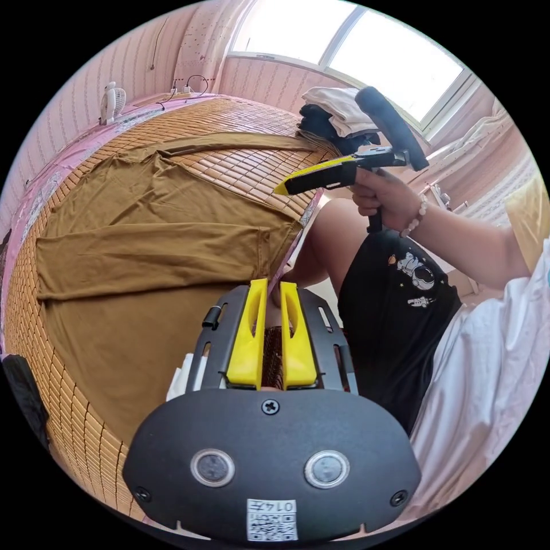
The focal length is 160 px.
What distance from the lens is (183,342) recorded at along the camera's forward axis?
183 millimetres

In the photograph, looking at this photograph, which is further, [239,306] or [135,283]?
[135,283]

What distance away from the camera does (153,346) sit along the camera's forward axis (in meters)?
0.166

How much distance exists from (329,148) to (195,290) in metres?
0.660

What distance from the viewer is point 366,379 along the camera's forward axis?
0.201m

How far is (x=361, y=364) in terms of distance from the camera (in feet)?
0.723

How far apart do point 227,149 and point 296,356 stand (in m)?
0.494

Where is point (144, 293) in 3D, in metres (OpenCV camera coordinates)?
(-0.192, 0.020, 0.184)

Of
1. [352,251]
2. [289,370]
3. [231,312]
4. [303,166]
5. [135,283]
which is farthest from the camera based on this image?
[303,166]

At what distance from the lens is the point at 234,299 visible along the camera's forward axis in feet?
0.321

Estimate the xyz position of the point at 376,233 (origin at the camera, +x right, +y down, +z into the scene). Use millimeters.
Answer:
(169, -79, 239)

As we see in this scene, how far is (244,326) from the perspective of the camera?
8.2cm

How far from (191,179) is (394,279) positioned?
41.1 centimetres

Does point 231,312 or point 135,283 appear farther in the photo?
point 135,283

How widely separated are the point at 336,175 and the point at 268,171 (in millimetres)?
256

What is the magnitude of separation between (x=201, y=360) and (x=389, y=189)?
0.773ft

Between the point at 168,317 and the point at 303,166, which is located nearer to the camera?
the point at 168,317

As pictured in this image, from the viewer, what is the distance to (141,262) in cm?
19.2

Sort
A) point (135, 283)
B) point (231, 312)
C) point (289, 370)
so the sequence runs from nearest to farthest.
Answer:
point (289, 370) → point (231, 312) → point (135, 283)

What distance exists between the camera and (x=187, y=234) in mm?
228

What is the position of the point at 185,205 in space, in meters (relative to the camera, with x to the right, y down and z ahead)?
(-0.166, -0.133, 0.243)

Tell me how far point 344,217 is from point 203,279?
0.874 ft

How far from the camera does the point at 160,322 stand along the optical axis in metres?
0.180
